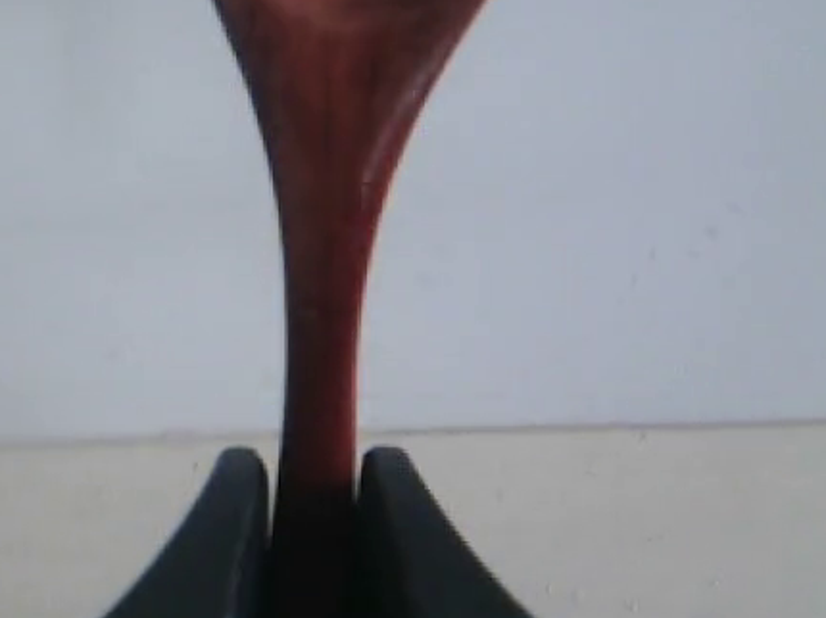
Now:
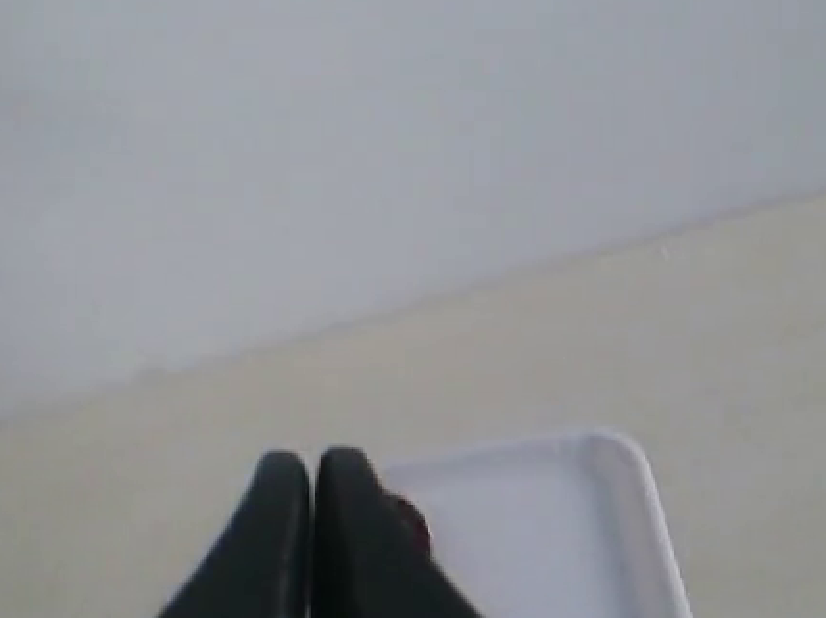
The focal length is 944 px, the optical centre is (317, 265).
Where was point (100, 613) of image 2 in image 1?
out of view
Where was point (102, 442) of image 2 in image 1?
[94, 569]
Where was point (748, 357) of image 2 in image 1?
out of view
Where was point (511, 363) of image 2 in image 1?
[711, 611]
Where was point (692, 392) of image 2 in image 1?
out of view
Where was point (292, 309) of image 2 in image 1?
[382, 417]
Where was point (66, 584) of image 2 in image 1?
out of view
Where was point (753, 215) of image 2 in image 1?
out of view
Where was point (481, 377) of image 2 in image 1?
out of view
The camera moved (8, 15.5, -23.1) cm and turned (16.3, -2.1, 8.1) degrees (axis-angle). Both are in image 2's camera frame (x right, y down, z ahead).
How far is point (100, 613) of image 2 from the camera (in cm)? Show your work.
Match in image 1: out of view, so can't triangulate
Depth ≈ 49.5 cm
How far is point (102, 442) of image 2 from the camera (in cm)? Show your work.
Match in image 1: (94, 569)
Lens distortion: small
Corrected for the turn = (94, 569) rotated by (-16.3, 2.1, -8.1) degrees = (171, 933)
Disparity in y = 933 - 442 = 491 px
Pixels from centre = 933 - 265 = 668 px
Depth = (focal length · move down - pixels from centre · move ahead) / disparity = (944 · 15.5 - 668 · (-23.1)) / 491 = (14632 - (-15430.8)) / 491 = 30062.8 / 491 = 61.2 cm
